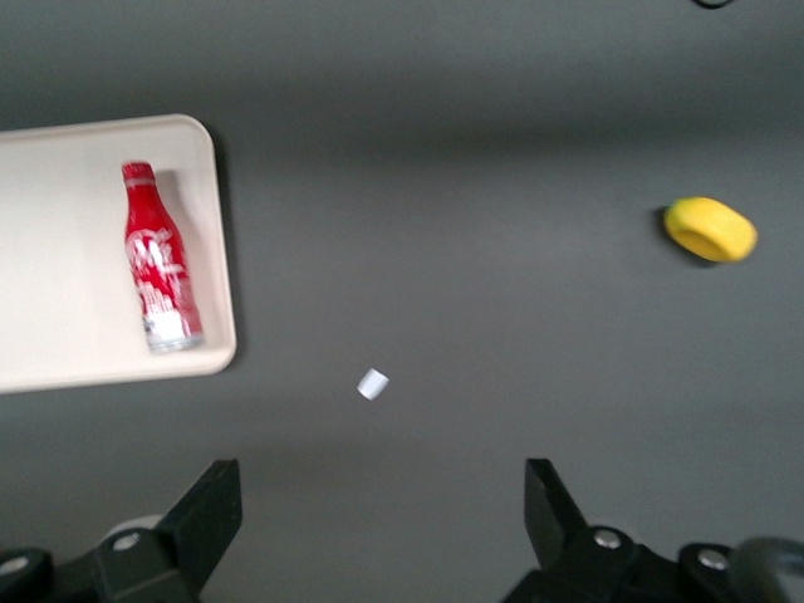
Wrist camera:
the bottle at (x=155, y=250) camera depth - 46.5 cm.
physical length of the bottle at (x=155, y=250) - 18.7 cm.
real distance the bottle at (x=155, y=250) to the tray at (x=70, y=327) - 15.3 cm.
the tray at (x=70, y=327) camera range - 51.9 cm.
